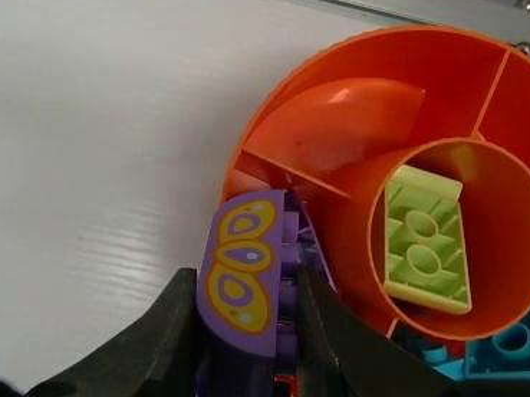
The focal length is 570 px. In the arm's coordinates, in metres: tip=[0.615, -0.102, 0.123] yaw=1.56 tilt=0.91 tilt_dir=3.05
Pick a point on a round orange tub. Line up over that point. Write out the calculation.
Round orange tub: at (443, 101)
Spot straight below the gripper: (246, 280)
Error right in the image ≈ 0.096 m
Error up in the image ≈ 0.069 m
Image right, in the arm's axes = (cos(yaw), sin(yaw)) = (cos(1.56), sin(1.56)) = (0.011, 1.000)
Image up, in the arm's axes = (-sin(yaw), cos(yaw)) = (-1.000, 0.011)
Move = error right · image right + error up · image up = 0.096 · (0.011, 1.000) + 0.069 · (-1.000, 0.011) = (-0.068, 0.097) m
Target = tip + move = (0.615, -0.102) + (-0.068, 0.097) = (0.547, -0.005) m
Length of the move = √((-0.068)² + 0.097²) = 0.118 m
Lined up to begin with (within 0.02 m)? 0.118 ≥ 0.02, so no
